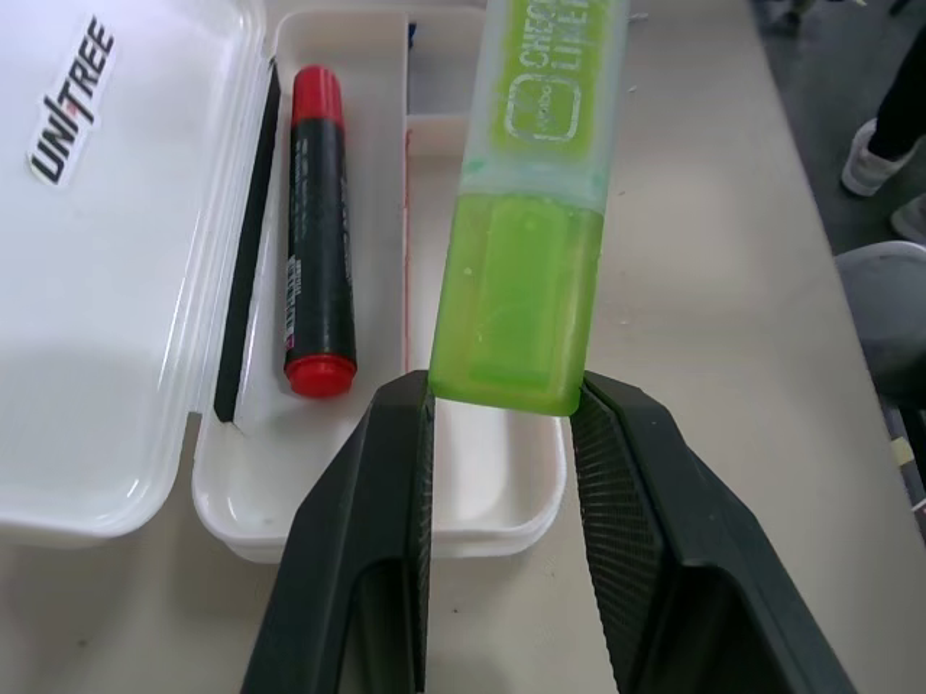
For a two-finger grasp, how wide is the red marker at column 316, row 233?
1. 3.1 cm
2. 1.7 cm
2. 1.7 cm
